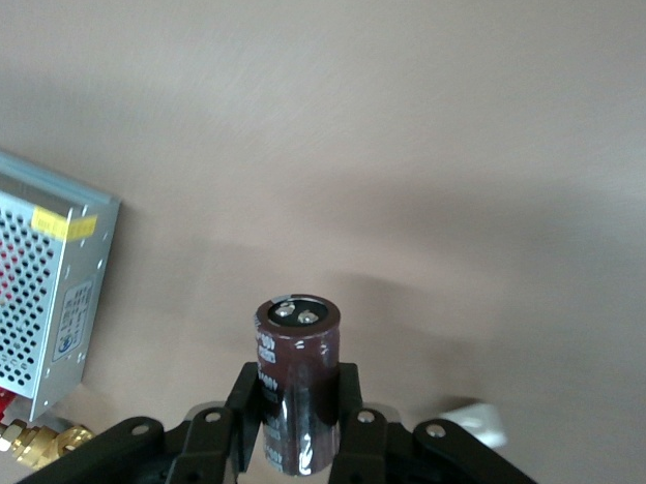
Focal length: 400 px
For the capacitor at 296,384 versus the table at 404,151, the deeper object is the table.
Pixel 503,297 has a depth from the camera of 21 centimeters.
Relative to the camera, pixel 242,280 sits at a depth of 23 centimeters.
From where the picture was taken, the perforated metal box at 41,280 is about 21 centimeters away.
With pixel 329,376 set to zero depth, pixel 463,304 sits at 7 centimeters.
The image puts pixel 246,399 at a depth of 13 centimeters.
Between pixel 11,195 and pixel 197,337, the one closer to the camera is pixel 11,195.
The capacitor at 296,384 lies at a distance from the perforated metal box at 41,280 of about 16 centimeters.
